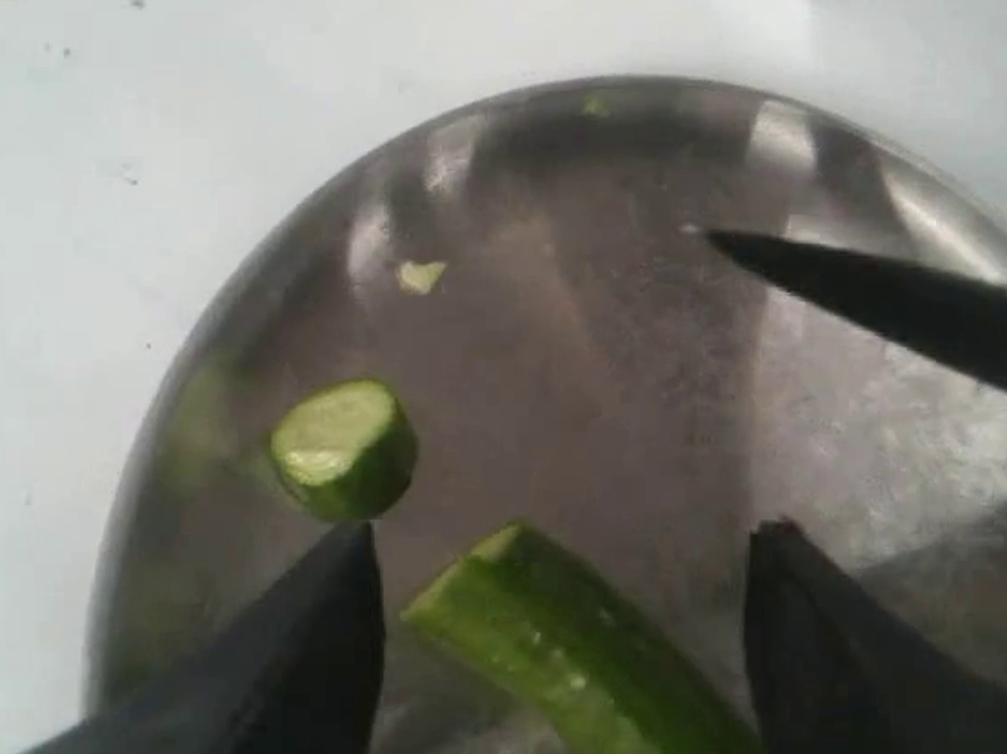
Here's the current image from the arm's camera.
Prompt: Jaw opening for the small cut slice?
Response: 27 millimeters

